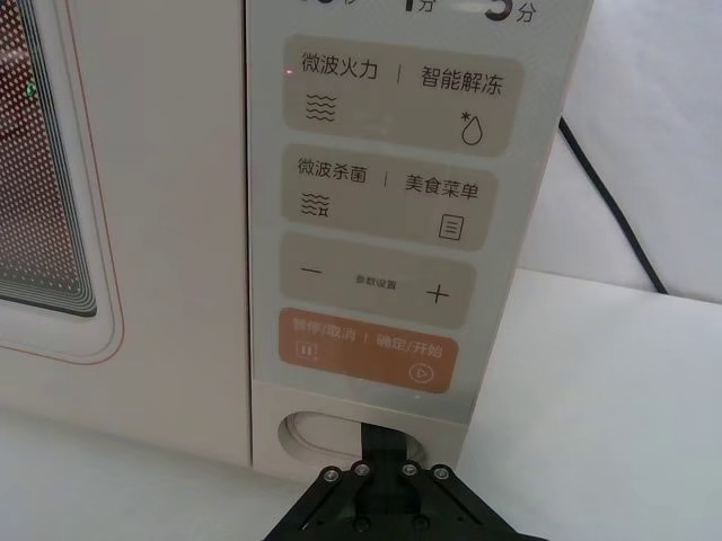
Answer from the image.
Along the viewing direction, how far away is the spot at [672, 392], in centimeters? Maybe 28.4 centimeters.
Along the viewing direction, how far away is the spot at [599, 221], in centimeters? Maybe 36.3 centimeters.
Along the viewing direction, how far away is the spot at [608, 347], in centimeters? Maybe 31.8 centimeters.
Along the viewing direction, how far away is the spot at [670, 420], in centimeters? Maybe 26.2 centimeters.
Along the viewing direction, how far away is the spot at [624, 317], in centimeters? Maybe 35.4 centimeters.
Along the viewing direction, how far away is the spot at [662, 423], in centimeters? Maybe 26.0 centimeters.
